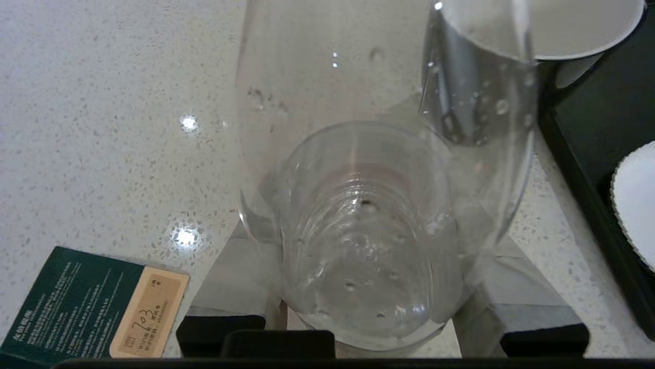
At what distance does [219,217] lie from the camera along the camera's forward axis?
0.750 feet

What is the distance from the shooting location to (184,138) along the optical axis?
0.259 meters

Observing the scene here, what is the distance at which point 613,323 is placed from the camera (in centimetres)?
18.3

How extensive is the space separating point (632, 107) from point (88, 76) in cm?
43.3

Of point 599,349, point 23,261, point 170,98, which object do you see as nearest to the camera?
point 599,349

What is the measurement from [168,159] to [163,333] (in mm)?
123

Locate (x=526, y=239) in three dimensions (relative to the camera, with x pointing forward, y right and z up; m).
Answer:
(0.206, 0.122, -0.030)

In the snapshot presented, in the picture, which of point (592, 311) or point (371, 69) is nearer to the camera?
point (592, 311)

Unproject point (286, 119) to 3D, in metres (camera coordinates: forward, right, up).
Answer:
(0.270, -0.034, 0.057)

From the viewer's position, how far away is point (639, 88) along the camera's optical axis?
0.237m

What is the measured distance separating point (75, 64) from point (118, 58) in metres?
0.040

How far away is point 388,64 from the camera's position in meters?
0.281

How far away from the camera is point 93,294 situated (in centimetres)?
21.0

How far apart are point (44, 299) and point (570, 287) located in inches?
12.69

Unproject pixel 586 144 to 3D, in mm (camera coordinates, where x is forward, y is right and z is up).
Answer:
(222, 172, 31)

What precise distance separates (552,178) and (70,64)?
40.8 cm

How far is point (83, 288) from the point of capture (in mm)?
213

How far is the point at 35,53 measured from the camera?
31.4 centimetres

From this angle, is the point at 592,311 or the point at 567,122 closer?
the point at 592,311

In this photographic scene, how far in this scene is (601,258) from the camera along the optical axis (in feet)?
0.646

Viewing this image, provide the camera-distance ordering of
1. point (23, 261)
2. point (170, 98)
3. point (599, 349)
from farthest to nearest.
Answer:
point (170, 98)
point (23, 261)
point (599, 349)

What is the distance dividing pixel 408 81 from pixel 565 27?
12.4 centimetres
